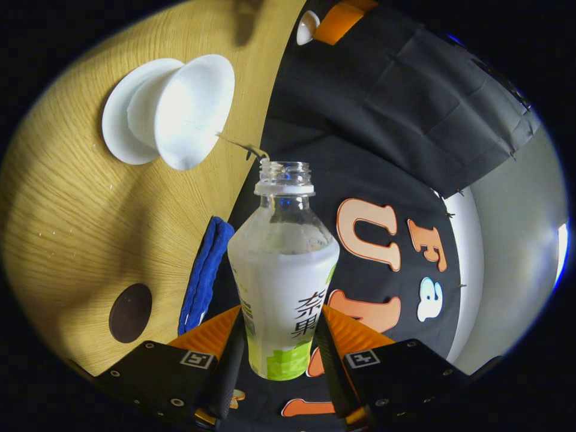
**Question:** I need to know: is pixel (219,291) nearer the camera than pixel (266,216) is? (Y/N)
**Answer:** N

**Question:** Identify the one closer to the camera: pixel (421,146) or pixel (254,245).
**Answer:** Pixel (254,245)

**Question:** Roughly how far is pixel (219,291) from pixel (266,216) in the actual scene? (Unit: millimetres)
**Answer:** ~393 mm

